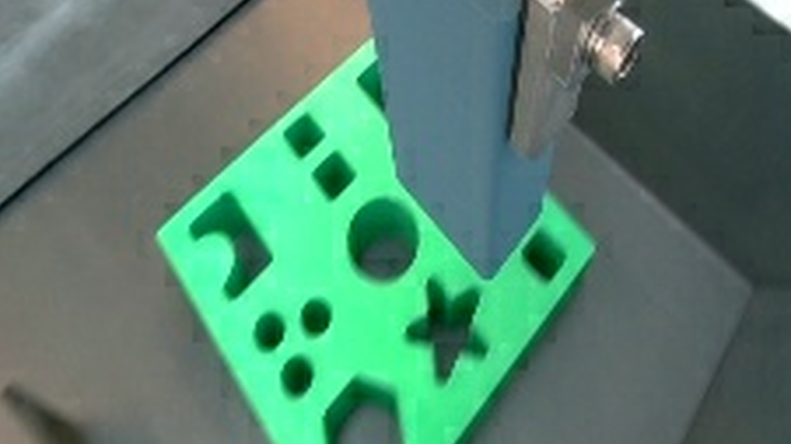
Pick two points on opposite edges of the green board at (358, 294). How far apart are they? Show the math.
True size ~ 23.4 cm
Edges: (227, 164), (477, 413)
Size in pixels = sqrt((477 - 227)**2 + (413 - 164)**2) = 353 px
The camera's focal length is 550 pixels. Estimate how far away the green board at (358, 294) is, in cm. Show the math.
Depth = focal length * true size / size in pixels = 550 * 23.4 / 353 = 36.5 cm
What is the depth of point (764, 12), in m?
0.367
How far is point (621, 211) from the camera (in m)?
0.469
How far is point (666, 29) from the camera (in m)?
0.416
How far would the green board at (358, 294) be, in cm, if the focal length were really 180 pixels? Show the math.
Depth = focal length * true size / size in pixels = 180 * 23.4 / 353 = 11.9 cm
